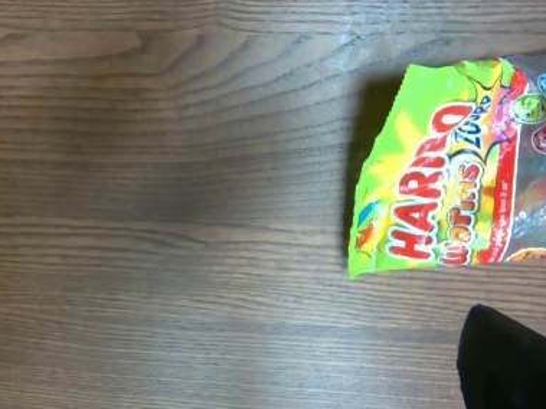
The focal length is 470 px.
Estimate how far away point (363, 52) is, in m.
0.28
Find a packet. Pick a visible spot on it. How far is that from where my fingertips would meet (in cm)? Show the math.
Where the fingertips would meet: at (201, 331), depth ≈ 9.5 cm
Packet: at (494, 169), depth ≈ 26.5 cm
Forward = object depth - fingertip depth = 26.5 - 9.5 = 17.0 cm
Right of the fingertips ≈ 16.6 cm
Down from the fingertips ≈ -3.2 cm
Distance = sqrt(forward^2 + right^2 + down^2) = sqrt(17.0^2 + 16.6^2 + (-3.2)^2) = 24.0 cm
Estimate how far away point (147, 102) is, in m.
0.30
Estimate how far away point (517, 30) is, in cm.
27.1
